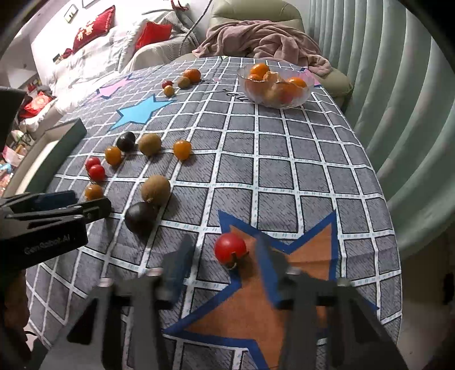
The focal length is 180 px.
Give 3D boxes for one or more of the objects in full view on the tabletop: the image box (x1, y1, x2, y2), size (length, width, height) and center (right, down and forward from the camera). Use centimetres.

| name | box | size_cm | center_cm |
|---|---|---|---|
| dark purple round fruit | [125, 202, 158, 235] | [2.9, 2.0, 2.0] | [-6.8, 2.8, 12.7] |
| brown kiwi fruit | [141, 175, 171, 206] | [2.5, 2.0, 2.2] | [-5.9, 0.7, 14.1] |

